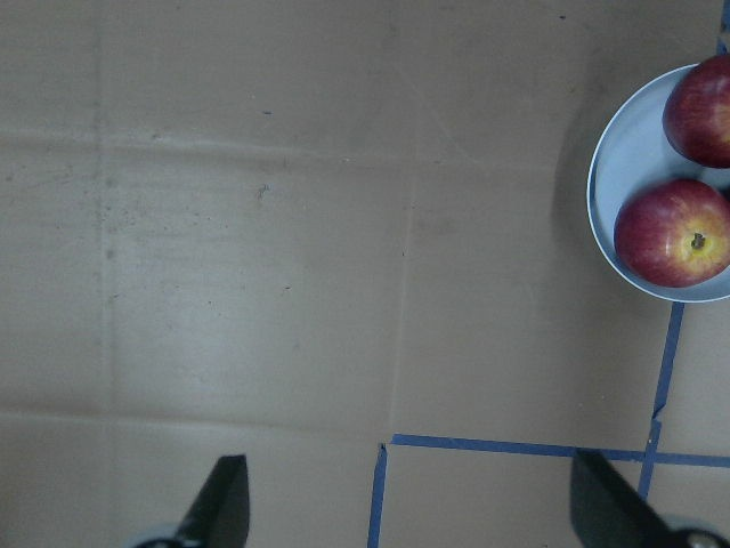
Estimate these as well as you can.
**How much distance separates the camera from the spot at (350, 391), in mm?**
458 mm.

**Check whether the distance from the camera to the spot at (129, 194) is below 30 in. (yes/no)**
yes

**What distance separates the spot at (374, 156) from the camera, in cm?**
Roughly 42.3 cm.

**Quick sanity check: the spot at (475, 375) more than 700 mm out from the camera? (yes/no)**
no

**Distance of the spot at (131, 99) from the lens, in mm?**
Maybe 416 mm.

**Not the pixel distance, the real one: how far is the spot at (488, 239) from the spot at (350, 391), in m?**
Best guess: 0.174 m.

